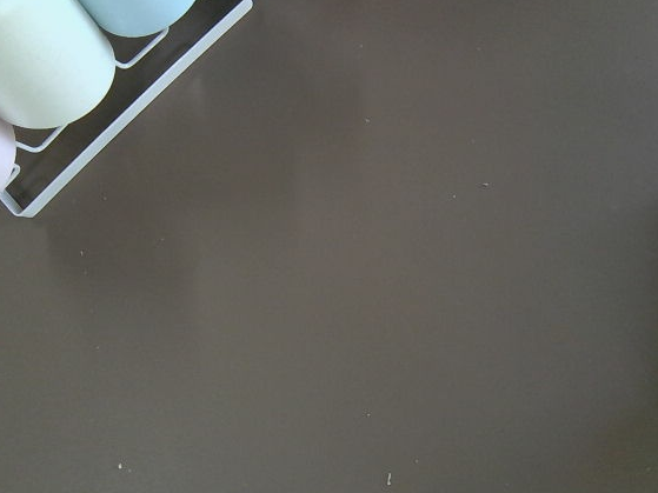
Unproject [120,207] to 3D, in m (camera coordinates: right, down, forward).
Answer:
(-0.148, -0.028, 0.388)

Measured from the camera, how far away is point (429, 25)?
1.221 feet

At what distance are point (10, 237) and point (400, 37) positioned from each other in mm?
313

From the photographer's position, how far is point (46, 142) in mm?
388

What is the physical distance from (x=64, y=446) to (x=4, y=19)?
286 mm

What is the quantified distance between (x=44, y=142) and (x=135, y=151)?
66mm

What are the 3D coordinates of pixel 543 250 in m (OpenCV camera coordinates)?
(0.141, 0.002, 0.361)

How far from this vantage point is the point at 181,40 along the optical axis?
384 millimetres

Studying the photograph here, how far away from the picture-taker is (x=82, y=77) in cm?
28.9

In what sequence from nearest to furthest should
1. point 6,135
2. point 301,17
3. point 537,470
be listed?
point 6,135 → point 537,470 → point 301,17

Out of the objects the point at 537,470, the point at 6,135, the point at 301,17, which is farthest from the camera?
the point at 301,17

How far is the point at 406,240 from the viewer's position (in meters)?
0.369

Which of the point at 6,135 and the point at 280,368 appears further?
the point at 280,368

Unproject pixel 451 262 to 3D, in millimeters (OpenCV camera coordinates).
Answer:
(82, 11, 366)

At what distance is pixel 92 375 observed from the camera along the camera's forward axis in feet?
1.268

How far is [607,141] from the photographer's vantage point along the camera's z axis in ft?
1.180

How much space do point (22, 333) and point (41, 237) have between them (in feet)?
0.232

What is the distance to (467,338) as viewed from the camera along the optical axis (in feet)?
1.194

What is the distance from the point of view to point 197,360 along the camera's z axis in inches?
14.96

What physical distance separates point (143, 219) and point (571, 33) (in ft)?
1.044

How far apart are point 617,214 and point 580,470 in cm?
16.7

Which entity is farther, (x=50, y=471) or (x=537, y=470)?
(x=50, y=471)
